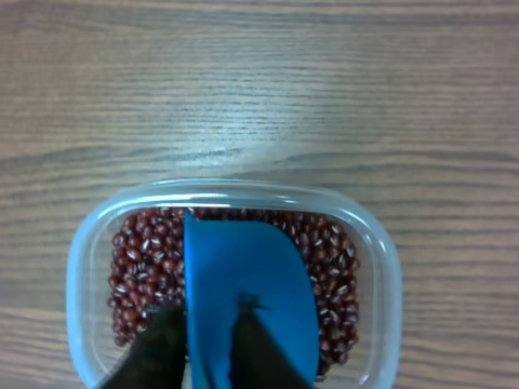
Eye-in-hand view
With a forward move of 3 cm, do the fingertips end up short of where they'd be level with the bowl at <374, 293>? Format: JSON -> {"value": true}
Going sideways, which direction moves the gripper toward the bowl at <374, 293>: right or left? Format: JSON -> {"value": "right"}
